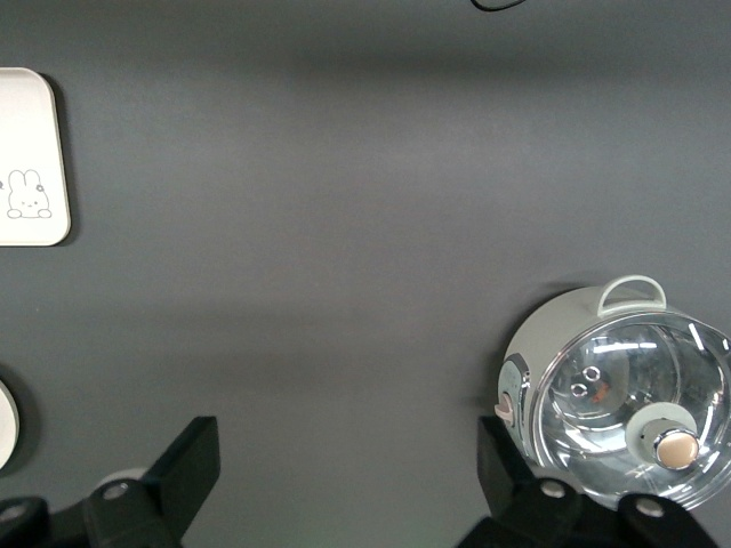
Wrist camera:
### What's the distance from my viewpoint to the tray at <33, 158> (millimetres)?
569 mm

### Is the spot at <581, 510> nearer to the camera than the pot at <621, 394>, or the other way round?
the spot at <581, 510>

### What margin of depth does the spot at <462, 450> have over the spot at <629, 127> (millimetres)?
86 mm

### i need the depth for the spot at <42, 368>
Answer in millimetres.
626 mm

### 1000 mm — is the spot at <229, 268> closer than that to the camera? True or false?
true

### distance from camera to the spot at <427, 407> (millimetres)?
618 mm

